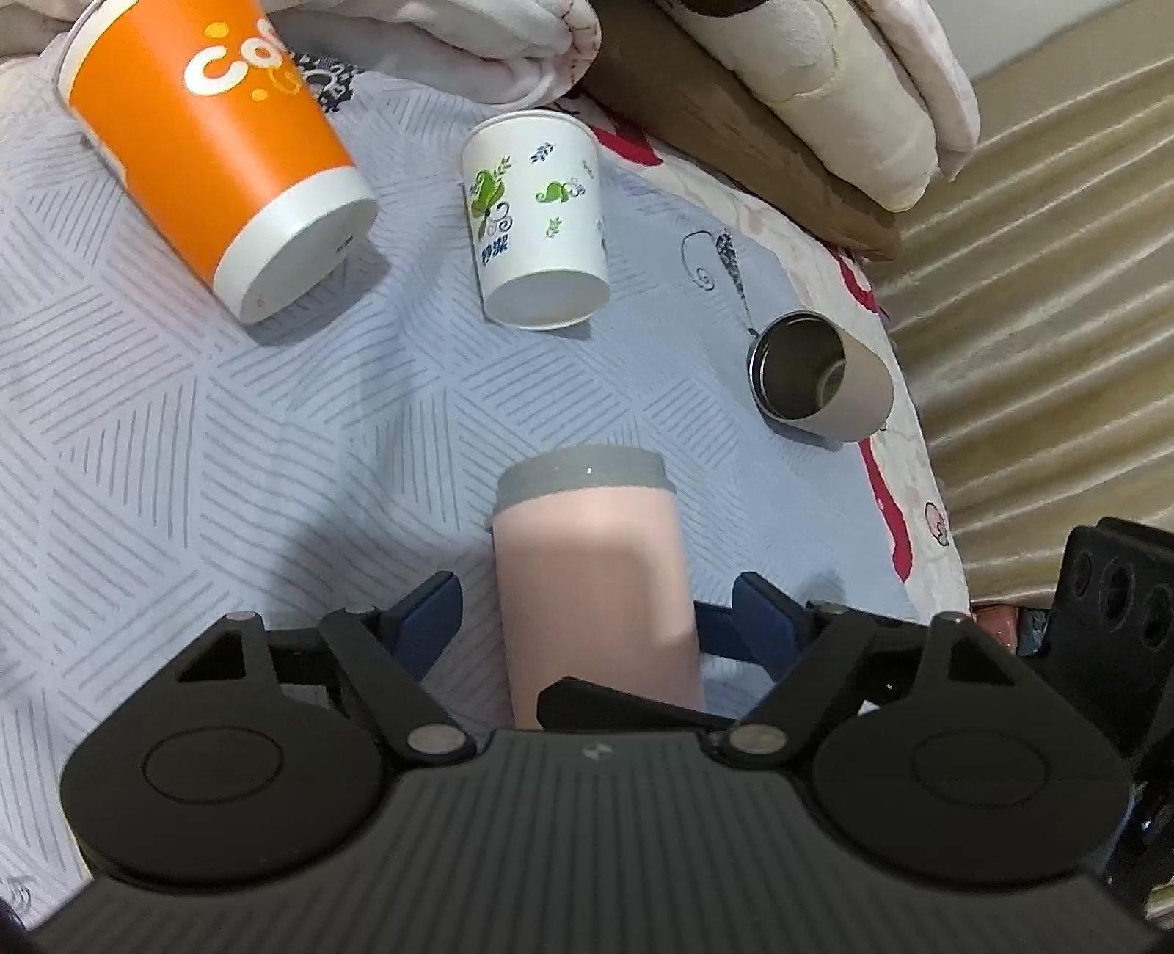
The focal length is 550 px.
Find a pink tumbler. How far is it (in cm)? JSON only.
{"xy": [594, 587], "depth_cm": 14.7}
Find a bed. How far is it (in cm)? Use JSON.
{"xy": [219, 439], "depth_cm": 13.6}
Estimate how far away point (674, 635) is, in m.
0.149
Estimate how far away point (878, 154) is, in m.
0.506
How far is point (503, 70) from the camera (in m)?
0.256
